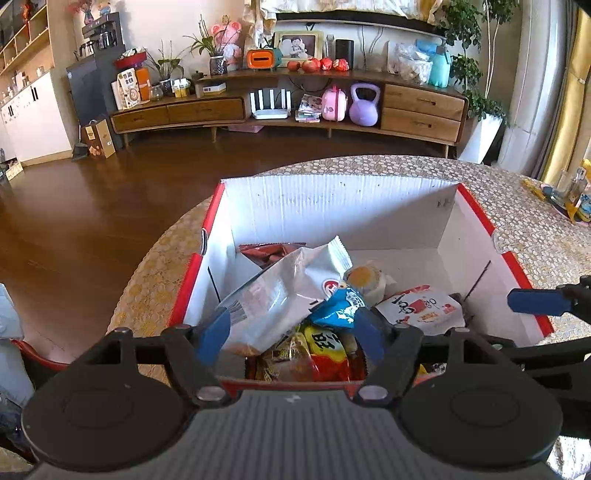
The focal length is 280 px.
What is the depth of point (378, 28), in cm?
130.9
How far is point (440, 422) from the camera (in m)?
0.045
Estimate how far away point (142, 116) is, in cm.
166.3
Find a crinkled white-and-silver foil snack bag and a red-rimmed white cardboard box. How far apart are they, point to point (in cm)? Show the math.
Crinkled white-and-silver foil snack bag: at (281, 292), depth ≈ 19.2 cm
Red-rimmed white cardboard box: at (332, 207), depth ≈ 30.8 cm
Difference in the image plane ≈ 9.3 cm
Depth difference = 30.8 − 19.2 = 11.6 cm
Total distance = √(difference in the image plane² + depth difference²) = √(9.3² + 11.6²) = 14.9 cm
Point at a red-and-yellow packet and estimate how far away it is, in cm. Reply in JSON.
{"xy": [325, 347], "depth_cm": 20.9}
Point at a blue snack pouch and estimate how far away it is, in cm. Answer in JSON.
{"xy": [342, 308], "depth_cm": 20.7}
